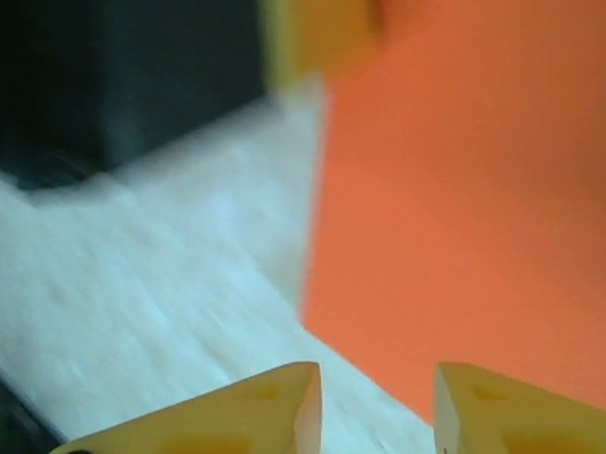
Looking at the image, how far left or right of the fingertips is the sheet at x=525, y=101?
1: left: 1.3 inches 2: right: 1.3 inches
2
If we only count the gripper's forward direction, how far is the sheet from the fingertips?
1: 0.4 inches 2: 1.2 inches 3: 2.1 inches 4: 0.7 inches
3
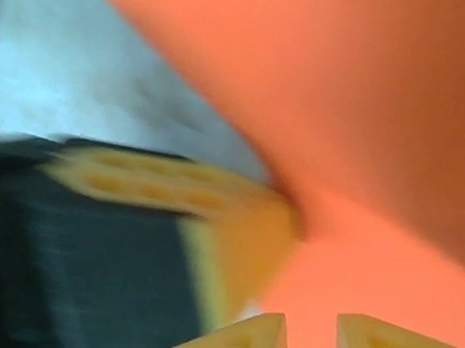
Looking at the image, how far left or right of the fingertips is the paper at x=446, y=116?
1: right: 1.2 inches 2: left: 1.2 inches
1
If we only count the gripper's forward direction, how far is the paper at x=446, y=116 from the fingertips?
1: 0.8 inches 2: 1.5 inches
2
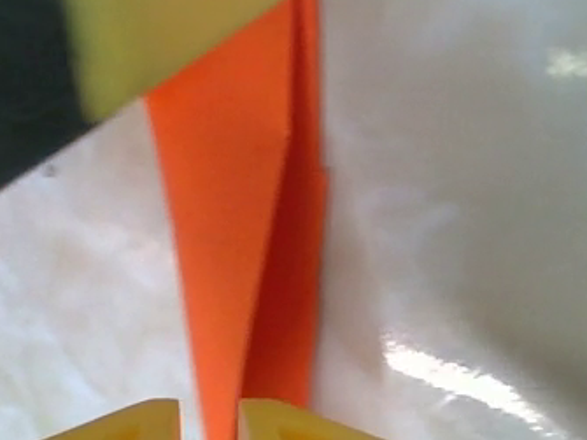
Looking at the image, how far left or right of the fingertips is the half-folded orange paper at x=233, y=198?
right: 0.2 inches
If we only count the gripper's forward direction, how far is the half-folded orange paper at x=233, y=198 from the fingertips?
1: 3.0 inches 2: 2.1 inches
2
